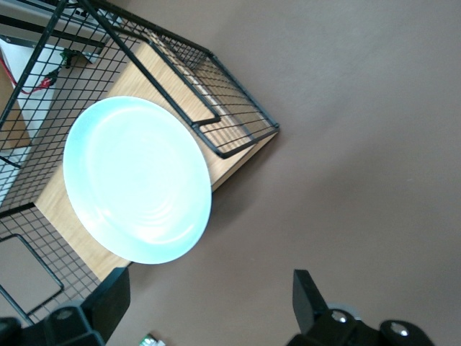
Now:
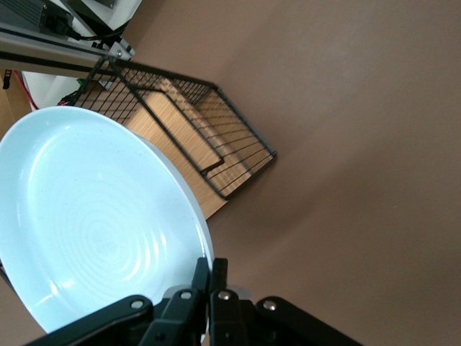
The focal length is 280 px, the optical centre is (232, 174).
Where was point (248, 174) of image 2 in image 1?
[249, 138]
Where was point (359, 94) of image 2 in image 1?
[370, 55]
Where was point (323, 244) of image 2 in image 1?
[330, 223]
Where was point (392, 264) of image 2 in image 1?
[406, 243]
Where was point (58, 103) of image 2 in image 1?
[42, 80]
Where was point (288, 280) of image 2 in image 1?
[293, 264]
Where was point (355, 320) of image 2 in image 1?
[366, 305]
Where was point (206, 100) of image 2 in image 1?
[202, 67]
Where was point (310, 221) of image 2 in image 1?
[316, 199]
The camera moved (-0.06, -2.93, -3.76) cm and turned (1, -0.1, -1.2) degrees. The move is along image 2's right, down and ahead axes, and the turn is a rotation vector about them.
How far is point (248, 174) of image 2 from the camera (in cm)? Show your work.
Same point in image 1: (249, 138)
Lens distortion: small
Corrected for the turn = (249, 138) rotated by (-1, 0.1, 1.2) degrees = (250, 143)
Parallax in y = 143 - 174 = -31 px
Pixels from centre = 143 - 174 = -31 px
Depth = (focal length * move down - pixels from centre * move ahead) / parallax = (280 * (-2.93) - (-31) * (-3.76)) / (-31) = (-820.4 - 116.56) / (-31) = -936.96 / (-31) = 30.2 cm
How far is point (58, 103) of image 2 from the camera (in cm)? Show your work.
Same point in image 1: (42, 80)
Lens distortion: small
Corrected for the turn = (42, 80) rotated by (-1, 0.1, 1.2) degrees = (46, 82)
Parallax in y = 82 - 103 = -21 px
Pixels from centre = 82 - 174 = -92 px
Depth = (focal length * move down - pixels from centre * move ahead) / parallax = (280 * (-2.93) - (-92) * (-3.76)) / (-21) = (-820.4 - 345.92) / (-21) = -1166.32 / (-21) = 55.5 cm
